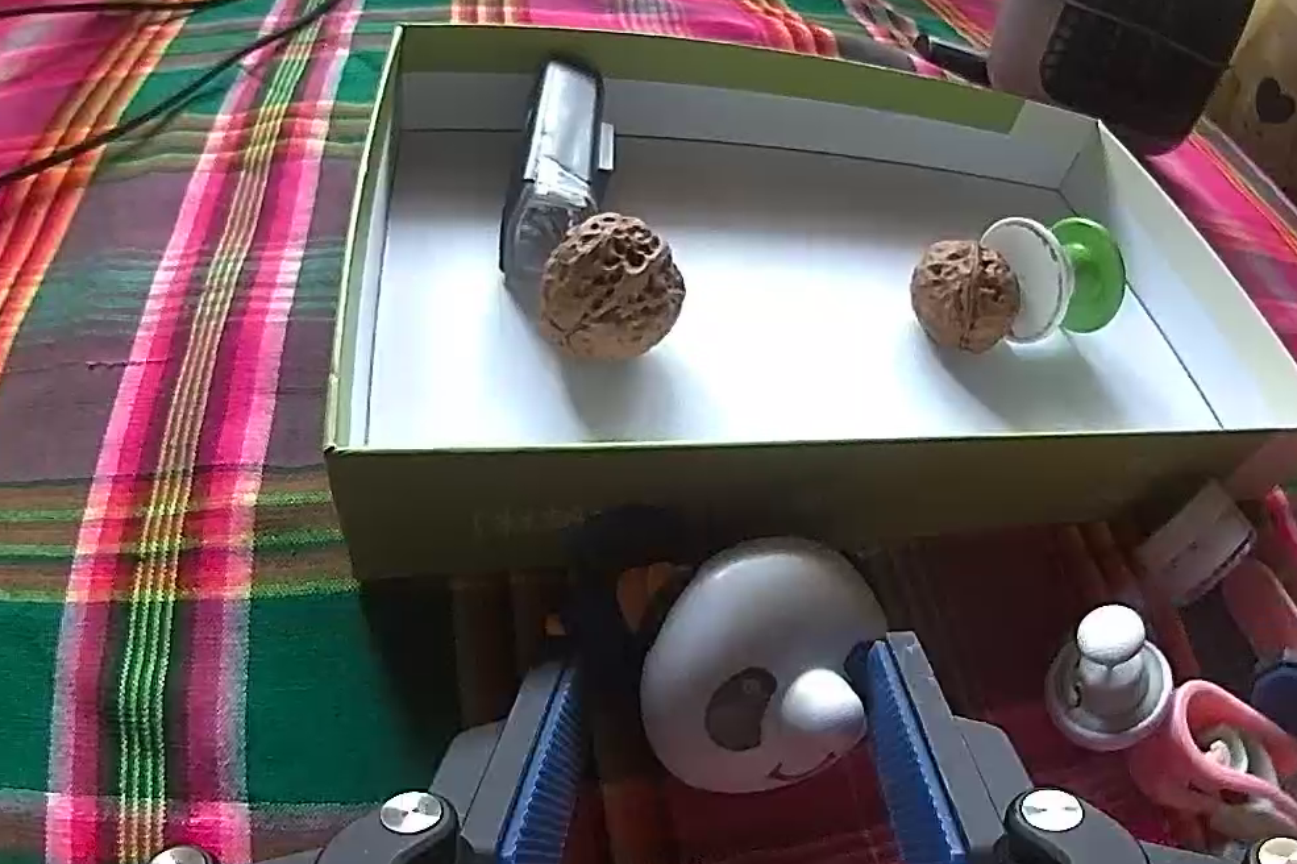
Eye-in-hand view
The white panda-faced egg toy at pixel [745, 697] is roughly 30 millimeters across.
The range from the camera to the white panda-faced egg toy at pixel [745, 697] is 114 millimeters.
